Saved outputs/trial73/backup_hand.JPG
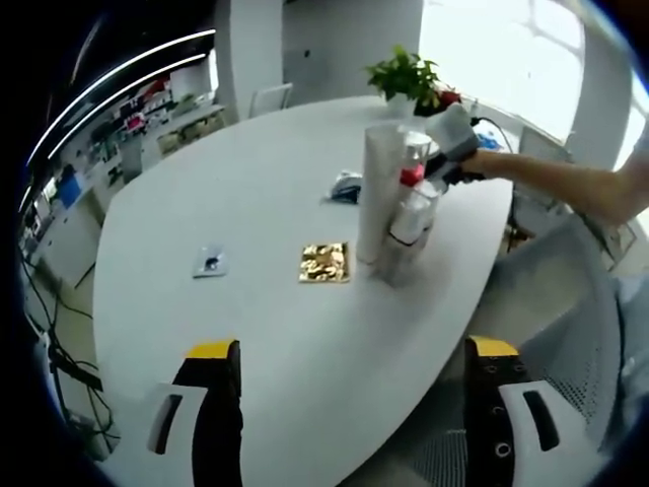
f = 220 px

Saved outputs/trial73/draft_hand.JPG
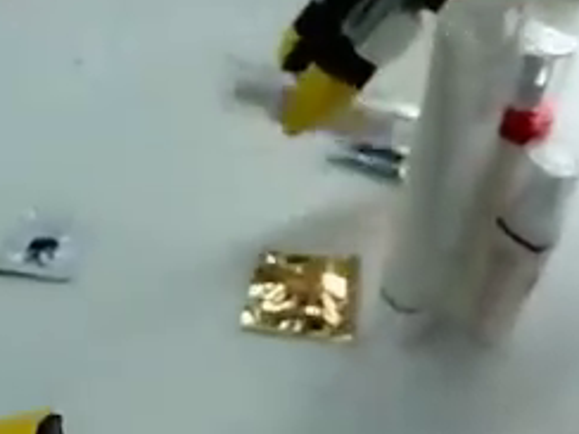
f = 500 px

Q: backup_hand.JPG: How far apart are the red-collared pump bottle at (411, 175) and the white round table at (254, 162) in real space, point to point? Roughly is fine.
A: 45 centimeters
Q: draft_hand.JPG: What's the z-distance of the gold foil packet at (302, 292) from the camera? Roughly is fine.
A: 29 centimeters
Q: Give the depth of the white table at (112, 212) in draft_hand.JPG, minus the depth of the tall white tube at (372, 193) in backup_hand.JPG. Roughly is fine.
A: 15 centimeters
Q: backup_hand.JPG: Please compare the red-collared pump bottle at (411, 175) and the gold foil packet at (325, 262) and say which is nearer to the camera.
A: the red-collared pump bottle
